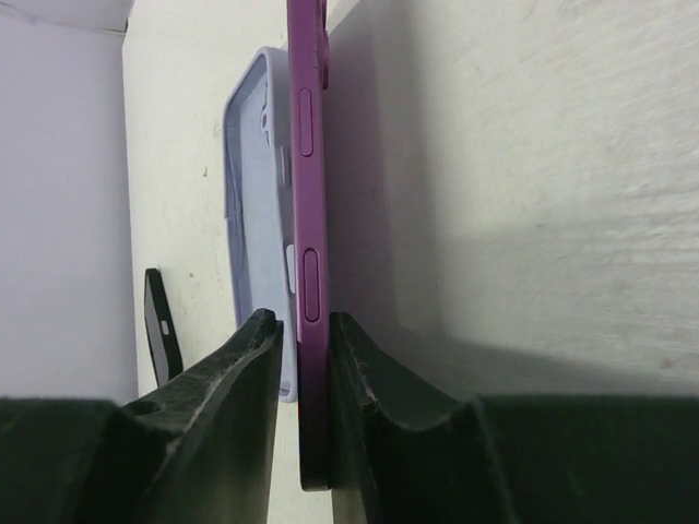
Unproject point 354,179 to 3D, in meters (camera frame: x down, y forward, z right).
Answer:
(-0.028, 0.164, 0.001)

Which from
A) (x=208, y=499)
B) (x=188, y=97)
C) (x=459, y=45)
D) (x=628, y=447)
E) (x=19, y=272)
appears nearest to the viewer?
(x=628, y=447)

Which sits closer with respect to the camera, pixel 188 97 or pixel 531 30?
pixel 531 30

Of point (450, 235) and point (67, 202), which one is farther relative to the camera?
point (67, 202)

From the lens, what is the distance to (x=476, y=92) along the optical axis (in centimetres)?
11.7

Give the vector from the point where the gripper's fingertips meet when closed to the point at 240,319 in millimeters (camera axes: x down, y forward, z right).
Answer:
(13, 107, -44)

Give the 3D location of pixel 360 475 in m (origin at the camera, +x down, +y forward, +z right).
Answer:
(0.036, 0.080, 0.002)

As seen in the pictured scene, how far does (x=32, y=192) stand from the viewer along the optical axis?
675 millimetres

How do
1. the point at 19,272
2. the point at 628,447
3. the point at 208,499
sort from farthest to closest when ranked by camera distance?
the point at 19,272
the point at 208,499
the point at 628,447

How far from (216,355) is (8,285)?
731 mm

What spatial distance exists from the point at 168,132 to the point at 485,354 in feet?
1.335

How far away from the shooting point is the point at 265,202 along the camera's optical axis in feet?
0.756

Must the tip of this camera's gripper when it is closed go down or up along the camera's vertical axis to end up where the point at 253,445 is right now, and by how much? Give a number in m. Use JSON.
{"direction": "down", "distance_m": 0.022}

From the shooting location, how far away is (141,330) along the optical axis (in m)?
0.666

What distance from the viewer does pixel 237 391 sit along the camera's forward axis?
0.274 ft

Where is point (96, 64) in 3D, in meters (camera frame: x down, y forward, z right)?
(-0.318, 0.726, -0.407)

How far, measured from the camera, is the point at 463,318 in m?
0.123

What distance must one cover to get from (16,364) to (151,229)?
33.7cm

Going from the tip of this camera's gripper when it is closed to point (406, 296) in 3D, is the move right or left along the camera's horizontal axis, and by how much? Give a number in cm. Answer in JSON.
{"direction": "right", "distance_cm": 3.2}

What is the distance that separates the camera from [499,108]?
11.2 cm

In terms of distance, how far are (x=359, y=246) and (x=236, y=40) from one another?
0.173 m

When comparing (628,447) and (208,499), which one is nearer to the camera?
(628,447)

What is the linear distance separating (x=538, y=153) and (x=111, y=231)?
29.91 inches

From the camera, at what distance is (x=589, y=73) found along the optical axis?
0.307ft

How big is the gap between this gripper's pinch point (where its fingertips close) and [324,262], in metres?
0.035

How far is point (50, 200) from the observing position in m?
0.688
